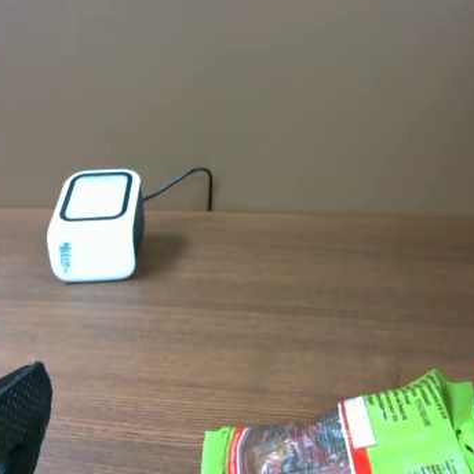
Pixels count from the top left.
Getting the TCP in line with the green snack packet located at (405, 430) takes 7 centimetres to the right and 12 centimetres down.
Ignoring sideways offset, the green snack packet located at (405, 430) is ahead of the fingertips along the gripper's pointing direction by 9 centimetres.
